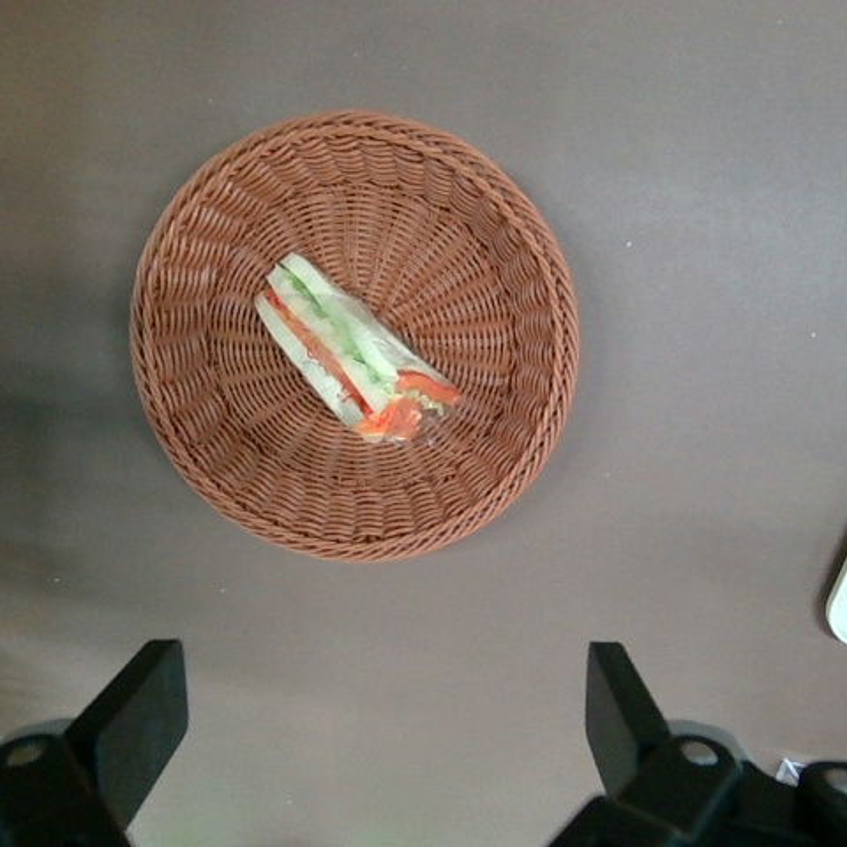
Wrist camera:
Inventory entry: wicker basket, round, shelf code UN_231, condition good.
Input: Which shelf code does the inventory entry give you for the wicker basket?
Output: UN_231
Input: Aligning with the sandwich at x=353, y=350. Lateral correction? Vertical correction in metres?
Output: 0.038 left, 0.060 up
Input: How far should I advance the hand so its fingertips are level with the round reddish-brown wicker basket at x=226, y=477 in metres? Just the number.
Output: 0.319
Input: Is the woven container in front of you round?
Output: Yes, it is round.
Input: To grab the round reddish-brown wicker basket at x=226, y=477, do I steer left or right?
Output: left
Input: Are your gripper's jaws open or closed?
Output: Open
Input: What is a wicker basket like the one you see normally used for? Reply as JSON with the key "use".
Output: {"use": "holding or carrying items"}
